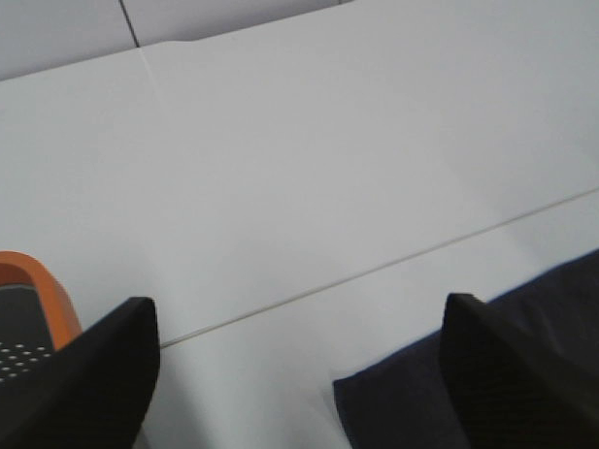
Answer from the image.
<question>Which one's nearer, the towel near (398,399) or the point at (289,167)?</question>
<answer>The towel near (398,399), by the look of it.</answer>
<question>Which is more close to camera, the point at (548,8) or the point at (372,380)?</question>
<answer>That would be the point at (372,380).</answer>
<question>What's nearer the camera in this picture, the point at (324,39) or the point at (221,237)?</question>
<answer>I'd say the point at (221,237).</answer>
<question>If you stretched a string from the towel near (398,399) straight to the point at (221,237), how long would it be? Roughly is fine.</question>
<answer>Close to 262 mm.</answer>
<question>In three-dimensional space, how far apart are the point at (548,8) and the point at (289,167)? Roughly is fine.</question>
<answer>The distance is about 598 mm.</answer>
